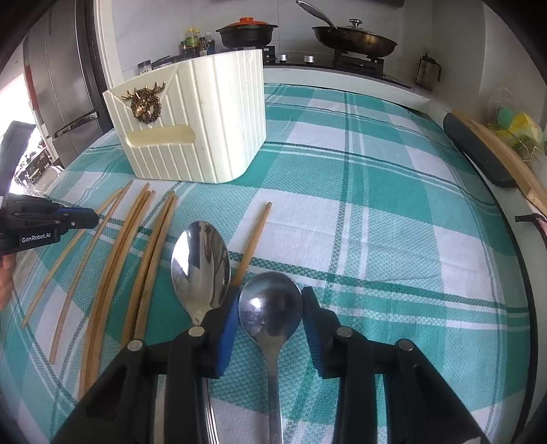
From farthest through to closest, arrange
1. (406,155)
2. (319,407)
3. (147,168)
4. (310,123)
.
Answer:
(310,123) > (406,155) > (147,168) > (319,407)

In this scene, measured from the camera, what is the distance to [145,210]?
184mm

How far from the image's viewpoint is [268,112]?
0.332 metres

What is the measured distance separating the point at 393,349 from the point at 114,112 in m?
0.288

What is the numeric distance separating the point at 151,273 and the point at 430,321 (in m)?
0.208

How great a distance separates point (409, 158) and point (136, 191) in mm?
361

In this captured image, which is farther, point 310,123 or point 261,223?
point 310,123

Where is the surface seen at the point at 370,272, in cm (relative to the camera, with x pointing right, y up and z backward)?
(7.3, -2.6, -13.8)

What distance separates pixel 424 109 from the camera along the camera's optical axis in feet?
1.239

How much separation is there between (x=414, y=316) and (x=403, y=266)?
4.1 cm

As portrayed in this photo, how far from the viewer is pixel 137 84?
0.119 m

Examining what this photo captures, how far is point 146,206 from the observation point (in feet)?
0.612

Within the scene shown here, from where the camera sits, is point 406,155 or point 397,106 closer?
point 406,155

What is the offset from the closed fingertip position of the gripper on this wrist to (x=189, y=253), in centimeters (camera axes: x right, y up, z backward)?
(-5.3, 2.5, 0.0)

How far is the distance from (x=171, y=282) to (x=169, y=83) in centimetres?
15.7

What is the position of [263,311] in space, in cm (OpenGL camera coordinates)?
(-0.3, -3.9, -10.3)

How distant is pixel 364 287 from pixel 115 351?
184 millimetres

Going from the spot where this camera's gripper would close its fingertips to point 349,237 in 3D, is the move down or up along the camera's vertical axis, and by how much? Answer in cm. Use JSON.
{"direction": "up", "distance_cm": 3.5}

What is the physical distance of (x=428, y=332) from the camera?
4.05 inches

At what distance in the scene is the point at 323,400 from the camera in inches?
3.47

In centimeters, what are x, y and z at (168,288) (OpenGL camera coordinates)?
(-7.3, -3.8, -13.6)

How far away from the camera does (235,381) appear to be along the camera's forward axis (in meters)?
0.098

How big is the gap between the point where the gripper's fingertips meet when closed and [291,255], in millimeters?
34

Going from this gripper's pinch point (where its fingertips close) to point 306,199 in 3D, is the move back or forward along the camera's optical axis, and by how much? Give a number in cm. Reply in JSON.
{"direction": "forward", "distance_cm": 5.6}

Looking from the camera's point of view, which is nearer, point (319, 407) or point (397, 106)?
point (319, 407)

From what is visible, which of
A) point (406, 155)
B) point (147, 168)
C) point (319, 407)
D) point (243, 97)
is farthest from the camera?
point (406, 155)

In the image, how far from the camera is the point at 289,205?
18.1cm
